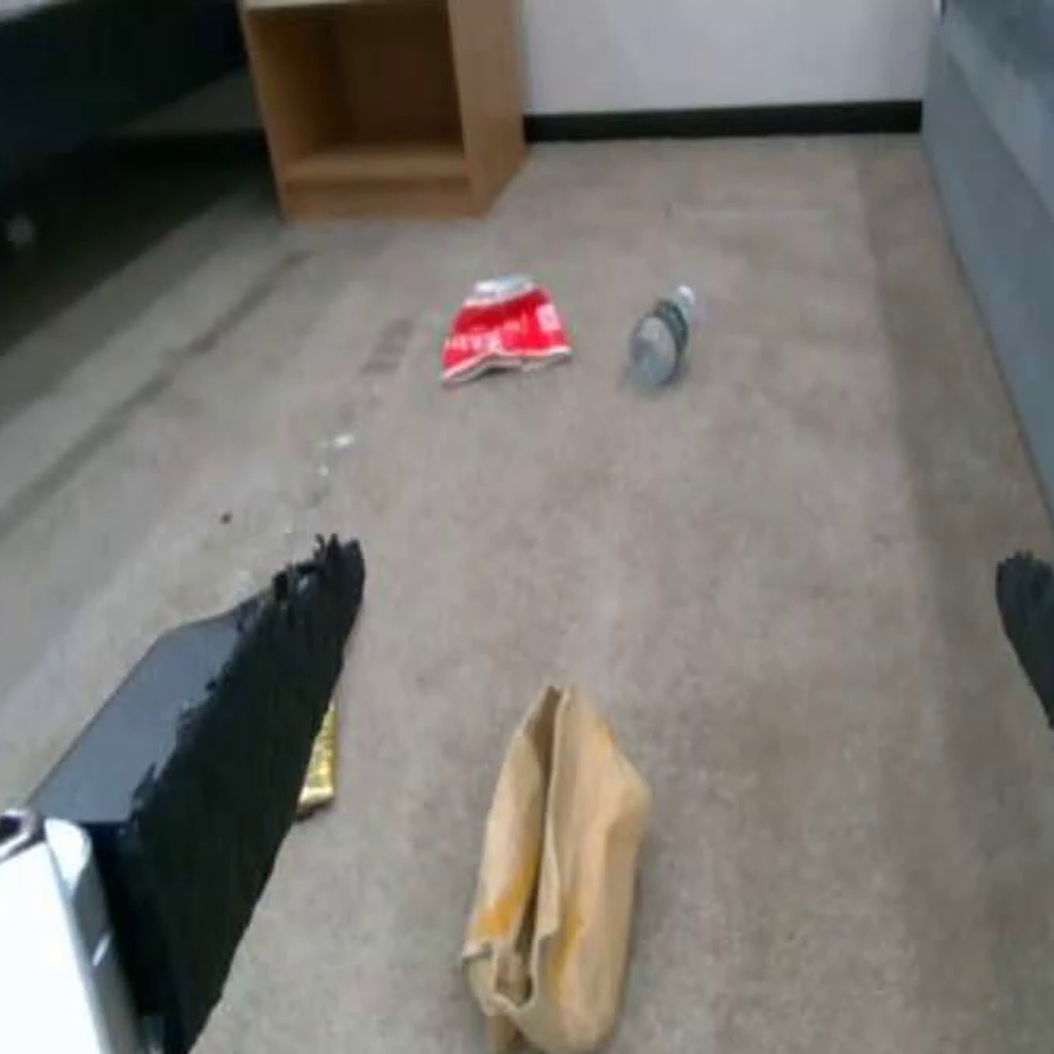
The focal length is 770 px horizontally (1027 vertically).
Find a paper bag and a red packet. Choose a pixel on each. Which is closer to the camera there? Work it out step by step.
Paper bag: pixel (548, 930), depth ≈ 42.4 cm
Red packet: pixel (505, 327), depth ≈ 99.9 cm
Compare the depths: 42.4 < 99.9
Closer to the camera: paper bag
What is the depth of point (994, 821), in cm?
51.2
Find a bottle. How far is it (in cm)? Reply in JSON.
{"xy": [659, 343], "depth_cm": 91.3}
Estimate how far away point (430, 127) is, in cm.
155.3
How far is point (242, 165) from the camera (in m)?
1.771
